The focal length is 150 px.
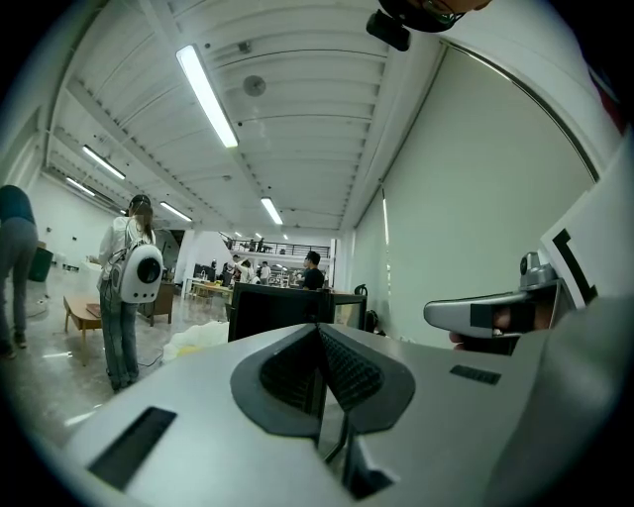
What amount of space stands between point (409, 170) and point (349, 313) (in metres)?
1.566

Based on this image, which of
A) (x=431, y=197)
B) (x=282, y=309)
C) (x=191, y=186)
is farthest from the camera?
(x=191, y=186)

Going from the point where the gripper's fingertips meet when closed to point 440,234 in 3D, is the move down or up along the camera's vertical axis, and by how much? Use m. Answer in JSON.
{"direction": "up", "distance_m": 0.161}

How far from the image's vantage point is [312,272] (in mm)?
2186

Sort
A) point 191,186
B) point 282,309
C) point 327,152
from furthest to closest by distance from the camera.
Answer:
point 191,186
point 327,152
point 282,309

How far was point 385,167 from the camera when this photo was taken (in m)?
1.825

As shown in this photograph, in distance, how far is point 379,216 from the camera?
2221 millimetres

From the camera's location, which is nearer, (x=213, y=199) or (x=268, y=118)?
(x=268, y=118)

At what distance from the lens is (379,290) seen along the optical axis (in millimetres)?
2030

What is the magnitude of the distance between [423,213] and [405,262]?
54.6 cm

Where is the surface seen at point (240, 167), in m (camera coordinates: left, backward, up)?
(1.268, -2.222, 1.381)

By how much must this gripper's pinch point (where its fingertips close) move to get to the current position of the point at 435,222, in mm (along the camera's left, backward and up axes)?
(-962, -884, 262)

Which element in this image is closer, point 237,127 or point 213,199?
point 237,127

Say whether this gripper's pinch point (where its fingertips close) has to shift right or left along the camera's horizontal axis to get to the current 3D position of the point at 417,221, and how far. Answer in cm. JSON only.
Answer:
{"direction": "right", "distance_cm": 97.8}

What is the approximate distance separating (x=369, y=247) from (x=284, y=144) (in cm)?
223.4

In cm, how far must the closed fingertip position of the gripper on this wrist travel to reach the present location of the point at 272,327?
57.3

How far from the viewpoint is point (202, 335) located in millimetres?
1404

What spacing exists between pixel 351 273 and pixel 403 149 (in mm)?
3019

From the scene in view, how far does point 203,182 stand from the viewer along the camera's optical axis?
276.3 centimetres

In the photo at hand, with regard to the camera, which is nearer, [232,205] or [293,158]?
[293,158]

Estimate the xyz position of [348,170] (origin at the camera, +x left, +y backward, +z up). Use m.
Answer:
(-0.593, -2.404, 1.359)

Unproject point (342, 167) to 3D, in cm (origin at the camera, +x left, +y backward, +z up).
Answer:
(-47.7, -234.1, 137.5)

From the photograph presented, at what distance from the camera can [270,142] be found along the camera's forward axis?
1.886 metres

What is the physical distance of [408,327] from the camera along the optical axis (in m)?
1.207

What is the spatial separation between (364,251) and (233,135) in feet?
9.502

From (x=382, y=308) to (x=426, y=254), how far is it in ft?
3.534

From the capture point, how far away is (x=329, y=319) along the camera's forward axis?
50.6cm
